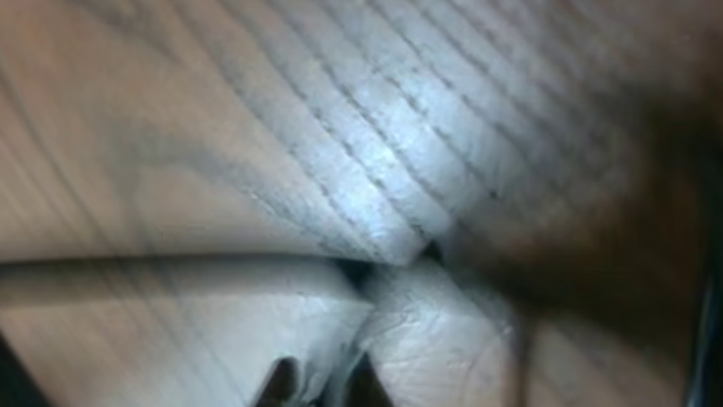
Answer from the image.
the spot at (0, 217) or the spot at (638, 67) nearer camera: The spot at (638, 67)
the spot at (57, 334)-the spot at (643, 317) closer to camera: The spot at (643, 317)
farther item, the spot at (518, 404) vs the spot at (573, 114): The spot at (518, 404)
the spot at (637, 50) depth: 8.5 cm
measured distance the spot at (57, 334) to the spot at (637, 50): 22.8 cm
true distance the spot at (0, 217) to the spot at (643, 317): 22.6 cm
